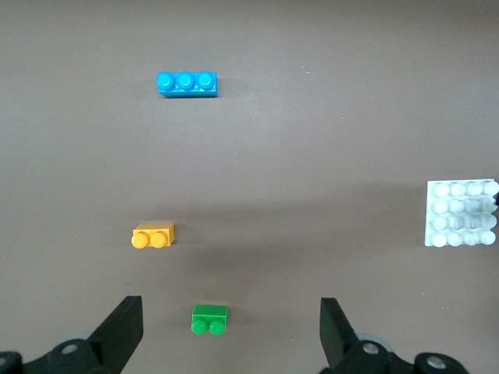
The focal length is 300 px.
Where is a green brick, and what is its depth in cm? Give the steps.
Location: (208, 317)
Edge pixels: (192, 319), (227, 319)
Span in pixels = 227 − 192 = 35 px
True span ≈ 6.4 cm
Distance = focal length × true span / span in pixels = 300 × 6.4 / 35 = 54.9 cm
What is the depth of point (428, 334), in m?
0.615
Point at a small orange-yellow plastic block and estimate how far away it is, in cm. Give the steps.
Location: (148, 235)
Edge pixels: (132, 237), (174, 235)
Span in pixels = √((174 − 132)² + (237 − 235)²) = 42 px
True span ≈ 6.9 cm
Distance = focal length × true span / span in pixels = 300 × 6.9 / 42 = 49.3 cm
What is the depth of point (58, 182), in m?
0.542
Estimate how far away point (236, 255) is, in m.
0.575
